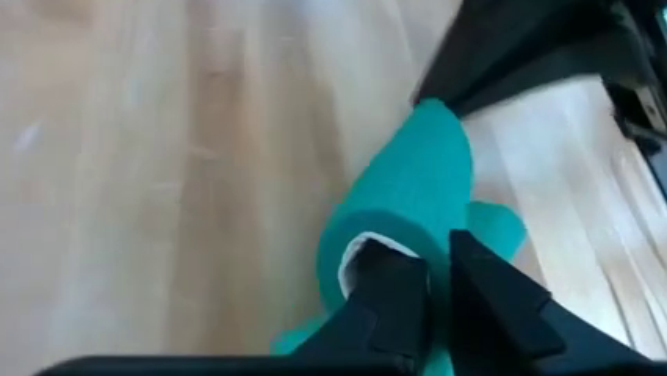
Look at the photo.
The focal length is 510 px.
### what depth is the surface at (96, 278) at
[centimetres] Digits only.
10.9

